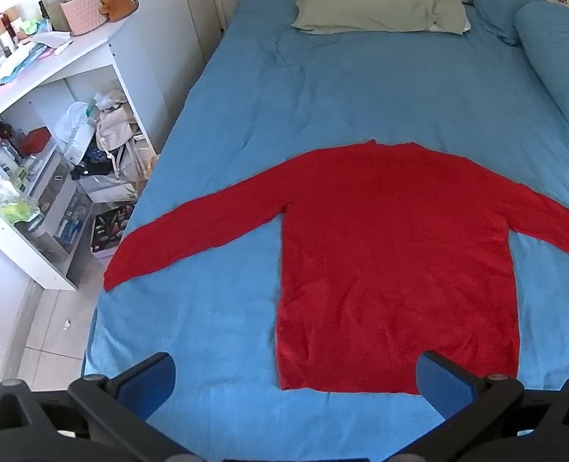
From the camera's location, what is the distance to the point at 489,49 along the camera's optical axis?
3.742 ft

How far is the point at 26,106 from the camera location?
96.8cm

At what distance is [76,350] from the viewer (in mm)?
1060

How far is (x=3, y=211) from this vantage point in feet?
2.799

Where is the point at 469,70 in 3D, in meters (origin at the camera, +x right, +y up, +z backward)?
(0.598, 0.547, -1.054)

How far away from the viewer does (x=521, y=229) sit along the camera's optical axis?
68.9 cm

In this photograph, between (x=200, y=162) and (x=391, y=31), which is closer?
(x=200, y=162)

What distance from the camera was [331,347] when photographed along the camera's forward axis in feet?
1.961

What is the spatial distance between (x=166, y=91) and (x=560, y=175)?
4.064 ft

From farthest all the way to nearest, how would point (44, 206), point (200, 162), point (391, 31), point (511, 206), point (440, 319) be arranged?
1. point (391, 31)
2. point (44, 206)
3. point (200, 162)
4. point (511, 206)
5. point (440, 319)

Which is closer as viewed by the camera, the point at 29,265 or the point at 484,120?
the point at 484,120

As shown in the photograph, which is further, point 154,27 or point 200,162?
point 154,27

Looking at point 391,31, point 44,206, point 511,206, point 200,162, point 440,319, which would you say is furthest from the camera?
point 391,31

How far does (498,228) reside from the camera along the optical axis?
0.692 metres

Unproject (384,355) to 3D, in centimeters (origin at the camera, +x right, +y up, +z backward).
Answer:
(16.5, -20.3, -57.8)

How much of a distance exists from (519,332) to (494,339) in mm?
60

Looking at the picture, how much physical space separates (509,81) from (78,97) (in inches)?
57.46

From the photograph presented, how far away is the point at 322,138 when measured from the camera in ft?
2.973

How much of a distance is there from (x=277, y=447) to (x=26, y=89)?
96.1cm

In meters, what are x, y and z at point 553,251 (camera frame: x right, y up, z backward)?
(0.572, -0.030, -0.654)

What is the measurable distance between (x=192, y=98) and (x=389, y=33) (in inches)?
29.85

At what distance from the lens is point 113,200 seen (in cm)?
127.8

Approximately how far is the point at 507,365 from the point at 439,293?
0.183 meters
